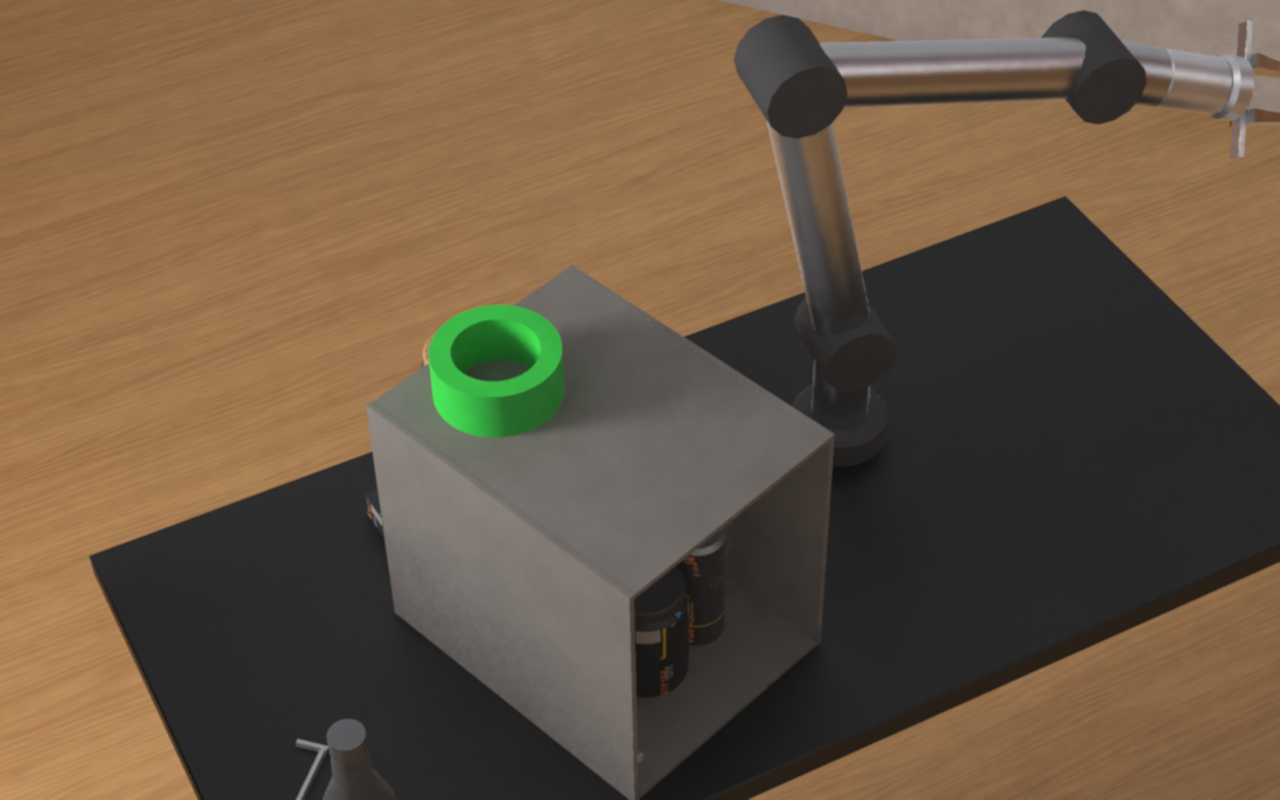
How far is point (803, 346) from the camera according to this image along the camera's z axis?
93.53 inches

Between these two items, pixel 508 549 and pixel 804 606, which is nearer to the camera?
pixel 508 549

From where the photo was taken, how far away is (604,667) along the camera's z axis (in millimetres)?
1872

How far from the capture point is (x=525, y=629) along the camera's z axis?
6.371 feet

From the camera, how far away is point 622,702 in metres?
1.882

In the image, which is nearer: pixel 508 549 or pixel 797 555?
pixel 508 549

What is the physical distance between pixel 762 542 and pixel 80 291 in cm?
207.1

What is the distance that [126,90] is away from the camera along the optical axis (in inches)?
165.88

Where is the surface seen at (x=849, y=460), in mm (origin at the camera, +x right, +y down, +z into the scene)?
(207, 60, 2242)

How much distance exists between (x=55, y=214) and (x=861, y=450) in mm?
2158

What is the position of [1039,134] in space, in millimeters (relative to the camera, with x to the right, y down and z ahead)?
(720, -479, 4085)

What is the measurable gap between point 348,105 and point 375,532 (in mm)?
2103

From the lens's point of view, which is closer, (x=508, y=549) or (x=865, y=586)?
(x=508, y=549)

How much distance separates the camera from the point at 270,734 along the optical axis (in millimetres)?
2029

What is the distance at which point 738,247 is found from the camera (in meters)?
3.878

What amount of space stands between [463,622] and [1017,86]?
2.265ft

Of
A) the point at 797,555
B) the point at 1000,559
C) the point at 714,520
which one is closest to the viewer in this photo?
the point at 714,520

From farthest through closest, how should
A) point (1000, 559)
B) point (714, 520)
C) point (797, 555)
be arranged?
point (1000, 559) > point (797, 555) > point (714, 520)

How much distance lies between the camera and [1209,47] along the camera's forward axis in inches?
159.07

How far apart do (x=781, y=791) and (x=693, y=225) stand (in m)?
1.187

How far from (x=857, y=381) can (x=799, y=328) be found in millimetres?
77

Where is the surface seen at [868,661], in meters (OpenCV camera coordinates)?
(0.210, 0.240, 2.078)

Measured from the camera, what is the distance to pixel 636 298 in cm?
378.9
